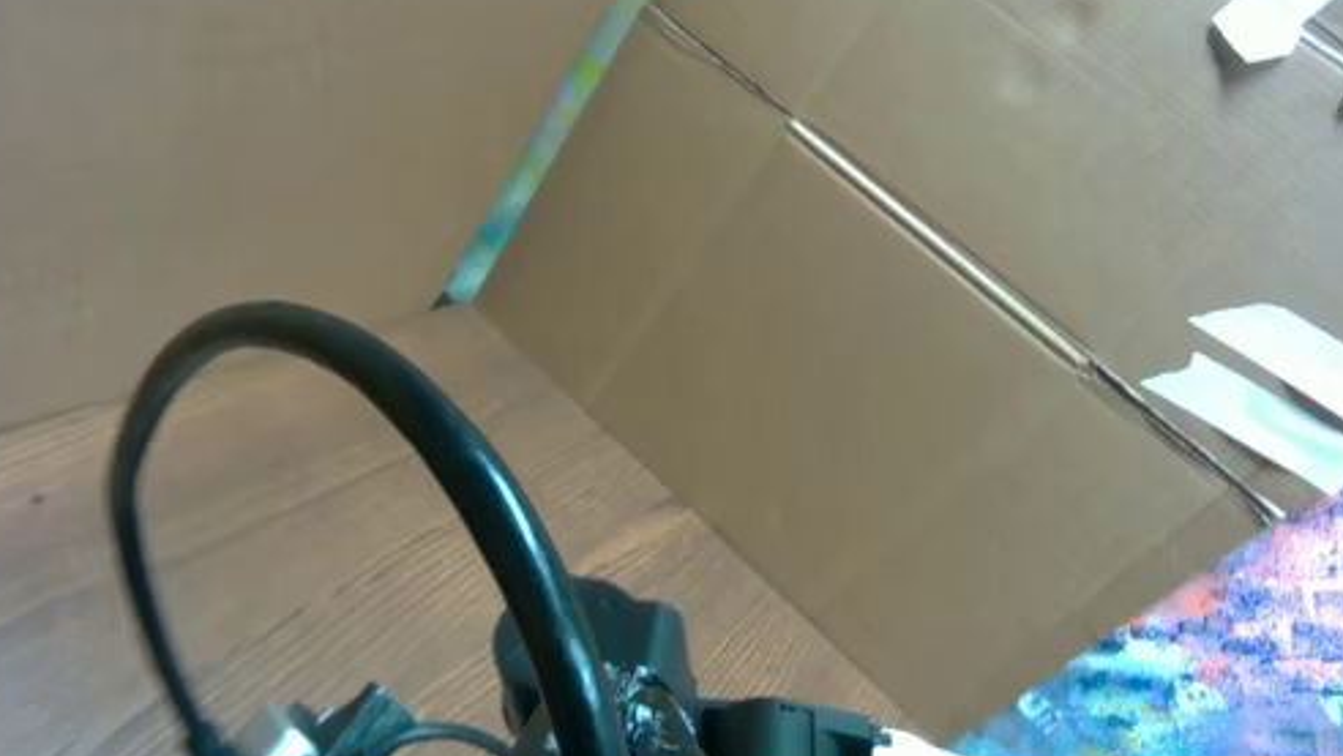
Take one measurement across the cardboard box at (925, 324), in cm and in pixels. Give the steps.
Real size ≈ 69.4 cm
Edges: (726, 534), (1206, 30)
Apparent size = √((1206 - 726)² + (534 - 30)²) = 696 px
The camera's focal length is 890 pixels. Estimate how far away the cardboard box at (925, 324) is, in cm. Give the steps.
Depth = focal length × real size / apparent size = 890 × 69.4 / 696 = 88.7 cm
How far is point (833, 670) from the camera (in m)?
1.034
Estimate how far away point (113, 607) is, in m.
0.645
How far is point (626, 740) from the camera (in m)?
0.079
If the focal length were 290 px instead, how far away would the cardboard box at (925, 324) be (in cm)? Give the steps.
Depth = focal length × real size / apparent size = 290 × 69.4 / 696 = 28.9 cm
